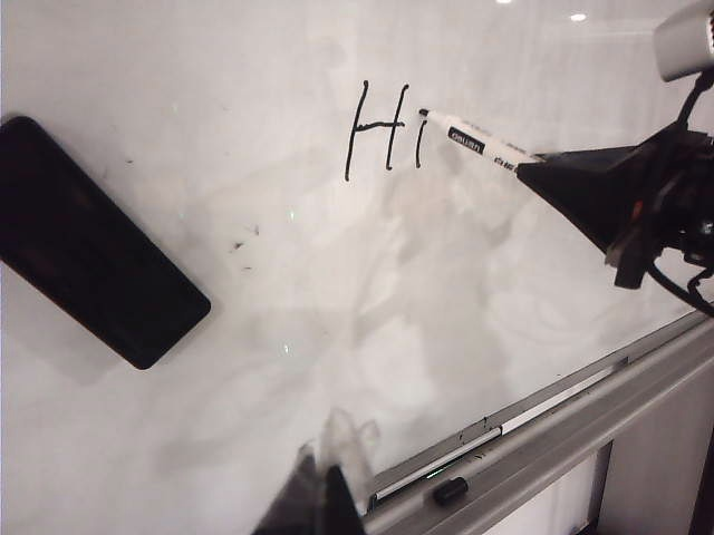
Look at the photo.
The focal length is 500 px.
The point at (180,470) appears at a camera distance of 31.3 cm.
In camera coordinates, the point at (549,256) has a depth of 51.3 cm.
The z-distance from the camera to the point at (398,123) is 34.5 cm.
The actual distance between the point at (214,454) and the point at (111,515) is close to 6.4 cm.
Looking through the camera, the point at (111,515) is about 29.3 cm away.
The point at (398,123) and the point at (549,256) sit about 24.9 cm from each other.
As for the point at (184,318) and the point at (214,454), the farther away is the point at (214,454).
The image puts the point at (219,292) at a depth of 29.6 cm.
